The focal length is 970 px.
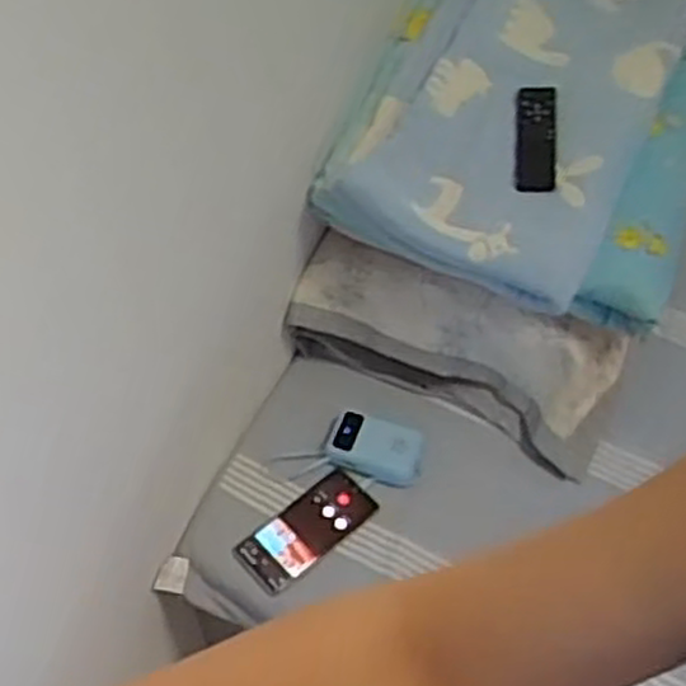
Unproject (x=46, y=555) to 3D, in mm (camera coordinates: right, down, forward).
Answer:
(-328, 236, 1053)

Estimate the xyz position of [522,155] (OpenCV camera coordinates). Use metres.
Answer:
(0.184, -0.191, 1.002)

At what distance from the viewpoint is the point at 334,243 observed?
1.105 metres

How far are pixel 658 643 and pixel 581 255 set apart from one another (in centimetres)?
65.0

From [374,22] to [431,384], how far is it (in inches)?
16.44

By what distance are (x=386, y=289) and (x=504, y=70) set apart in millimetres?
268

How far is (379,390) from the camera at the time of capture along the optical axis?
1.175 meters

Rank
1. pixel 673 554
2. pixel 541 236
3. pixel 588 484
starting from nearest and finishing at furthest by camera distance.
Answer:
1. pixel 673 554
2. pixel 541 236
3. pixel 588 484

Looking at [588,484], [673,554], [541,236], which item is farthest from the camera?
[588,484]

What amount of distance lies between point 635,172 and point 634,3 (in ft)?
0.754

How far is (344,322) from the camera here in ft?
3.751

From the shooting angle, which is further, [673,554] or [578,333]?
[578,333]

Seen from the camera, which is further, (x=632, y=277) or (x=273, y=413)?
(x=273, y=413)

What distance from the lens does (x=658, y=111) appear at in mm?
1051

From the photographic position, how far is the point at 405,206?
3.283 feet

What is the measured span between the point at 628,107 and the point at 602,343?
0.252 meters

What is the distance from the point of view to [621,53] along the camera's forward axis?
1.061 meters

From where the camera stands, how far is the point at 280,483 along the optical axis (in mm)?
1106

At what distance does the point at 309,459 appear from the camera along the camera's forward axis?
1.117 meters

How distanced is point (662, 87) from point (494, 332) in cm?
31.6

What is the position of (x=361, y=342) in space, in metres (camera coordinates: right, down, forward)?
(0.022, -0.001, 1.162)

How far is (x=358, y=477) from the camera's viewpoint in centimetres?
109.8

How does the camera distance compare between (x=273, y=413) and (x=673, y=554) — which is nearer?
(x=673, y=554)
